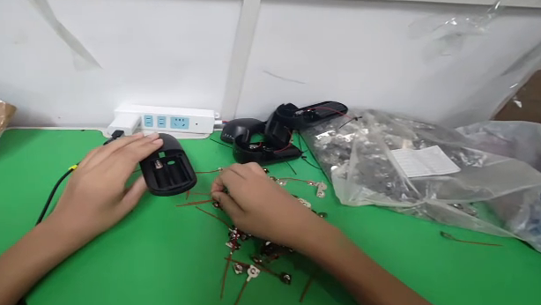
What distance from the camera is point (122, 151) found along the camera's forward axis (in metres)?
0.293

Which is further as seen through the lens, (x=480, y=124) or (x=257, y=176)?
(x=480, y=124)

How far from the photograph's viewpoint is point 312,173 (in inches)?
19.48

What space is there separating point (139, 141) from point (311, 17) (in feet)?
1.141

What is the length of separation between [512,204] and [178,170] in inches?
19.73

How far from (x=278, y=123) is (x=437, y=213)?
0.908 feet

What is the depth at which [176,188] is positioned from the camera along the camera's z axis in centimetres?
29.6

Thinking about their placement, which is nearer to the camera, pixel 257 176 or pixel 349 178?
pixel 257 176

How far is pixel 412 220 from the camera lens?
1.567ft

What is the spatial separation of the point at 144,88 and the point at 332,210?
401mm

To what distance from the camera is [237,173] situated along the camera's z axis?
14.96 inches

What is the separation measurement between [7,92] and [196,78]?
331 mm

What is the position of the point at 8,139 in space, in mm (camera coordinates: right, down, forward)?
(-440, -22, 398)

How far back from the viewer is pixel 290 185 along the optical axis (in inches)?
18.32

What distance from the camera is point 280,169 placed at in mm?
485

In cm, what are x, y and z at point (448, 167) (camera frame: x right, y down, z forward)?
(26.4, 2.4, 50.8)

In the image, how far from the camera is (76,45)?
1.109 feet

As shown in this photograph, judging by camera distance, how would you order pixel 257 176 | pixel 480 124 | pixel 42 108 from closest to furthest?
1. pixel 257 176
2. pixel 42 108
3. pixel 480 124

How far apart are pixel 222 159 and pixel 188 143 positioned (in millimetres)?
72

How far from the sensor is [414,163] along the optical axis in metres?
0.502

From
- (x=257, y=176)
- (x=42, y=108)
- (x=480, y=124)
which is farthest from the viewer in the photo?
(x=480, y=124)

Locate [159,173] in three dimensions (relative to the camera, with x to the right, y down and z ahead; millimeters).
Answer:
(-129, 34, 319)
